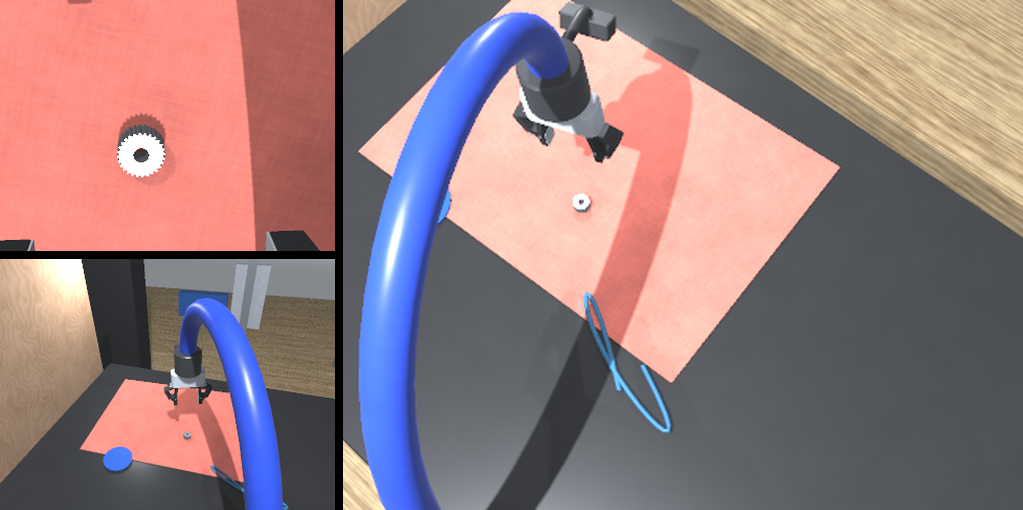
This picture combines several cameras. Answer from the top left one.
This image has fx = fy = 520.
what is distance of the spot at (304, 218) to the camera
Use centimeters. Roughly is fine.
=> Approximately 29 centimeters
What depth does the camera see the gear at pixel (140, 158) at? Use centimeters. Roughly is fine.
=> Approximately 26 centimeters
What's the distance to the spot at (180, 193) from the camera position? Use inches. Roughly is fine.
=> Approximately 11 inches
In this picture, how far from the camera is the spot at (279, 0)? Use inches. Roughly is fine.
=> Approximately 10 inches
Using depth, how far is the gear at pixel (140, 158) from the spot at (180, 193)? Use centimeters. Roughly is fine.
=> Approximately 3 centimeters
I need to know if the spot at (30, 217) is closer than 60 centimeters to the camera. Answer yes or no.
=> Yes
